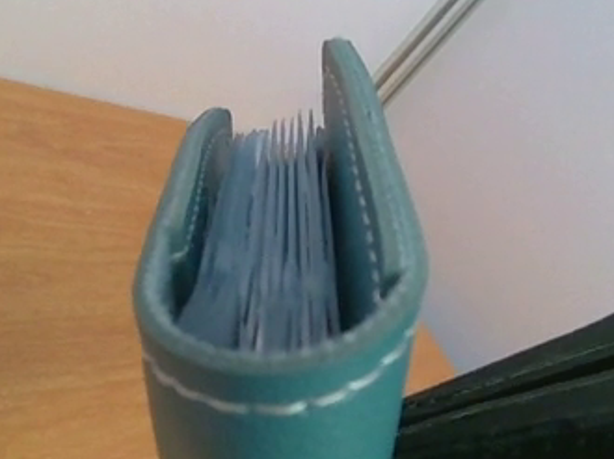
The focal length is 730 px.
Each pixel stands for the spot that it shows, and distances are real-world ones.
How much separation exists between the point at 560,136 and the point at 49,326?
0.574 m

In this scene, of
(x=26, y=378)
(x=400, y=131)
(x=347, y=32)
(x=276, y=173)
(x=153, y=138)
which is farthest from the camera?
(x=400, y=131)

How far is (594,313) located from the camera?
762mm

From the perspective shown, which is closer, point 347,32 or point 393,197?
point 393,197

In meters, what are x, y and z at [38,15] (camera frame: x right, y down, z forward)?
(-0.224, -0.177, 0.614)

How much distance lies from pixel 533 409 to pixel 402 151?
84.6cm

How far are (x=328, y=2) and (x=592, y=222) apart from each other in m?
0.357

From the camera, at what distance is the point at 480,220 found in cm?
84.9

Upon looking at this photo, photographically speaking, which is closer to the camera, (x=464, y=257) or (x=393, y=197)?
(x=393, y=197)

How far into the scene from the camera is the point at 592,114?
2.575ft

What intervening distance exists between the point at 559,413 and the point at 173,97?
726 mm

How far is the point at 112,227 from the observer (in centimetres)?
59.1

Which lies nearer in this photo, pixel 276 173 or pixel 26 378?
pixel 276 173

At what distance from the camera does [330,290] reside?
0.059 m

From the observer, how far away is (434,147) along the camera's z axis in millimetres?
894

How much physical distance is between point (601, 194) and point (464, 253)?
0.530 ft

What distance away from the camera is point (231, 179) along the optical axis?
7.2cm

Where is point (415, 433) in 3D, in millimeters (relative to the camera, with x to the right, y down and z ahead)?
(14, 27, 96)

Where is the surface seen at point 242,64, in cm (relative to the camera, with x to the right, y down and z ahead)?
(-6.9, -17.3, 78.9)

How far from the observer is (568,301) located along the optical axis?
779 mm

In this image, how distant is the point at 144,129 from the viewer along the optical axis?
29.04 inches

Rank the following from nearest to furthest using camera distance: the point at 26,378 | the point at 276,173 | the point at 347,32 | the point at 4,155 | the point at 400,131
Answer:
the point at 276,173
the point at 26,378
the point at 4,155
the point at 347,32
the point at 400,131

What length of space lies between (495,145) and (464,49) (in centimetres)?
12.4
